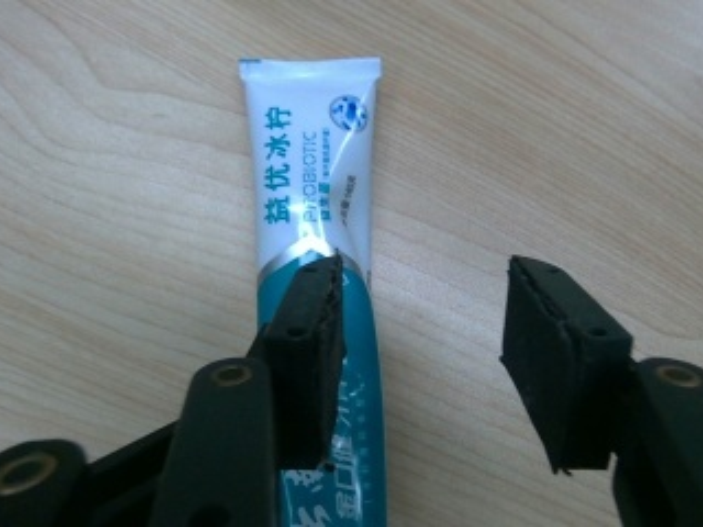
**Estimate depth: the toothpaste tube at column 310, row 209. Report lengths in cm. Number only.**
13.8

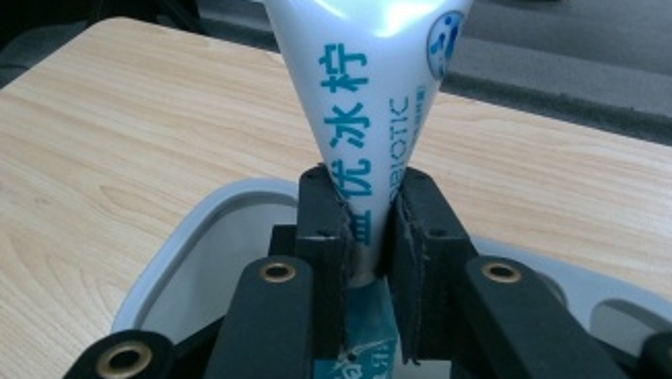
**Estimate depth: the white toothpaste tube at column 372, row 58. Report lengths in cm. Number only.**
7.3

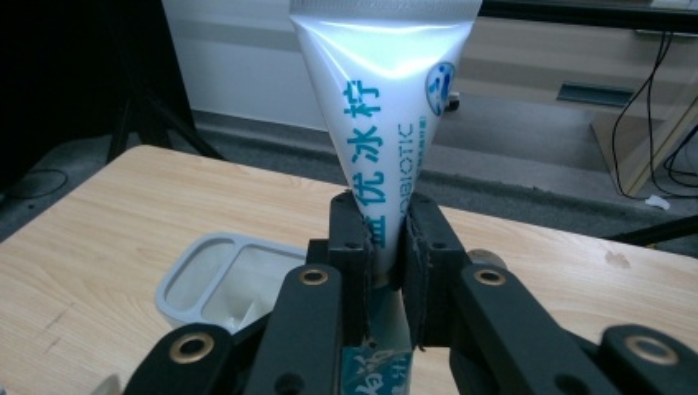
**Estimate depth: the tube at column 381, row 116. Report lengths in cm. Number only.**
7.8

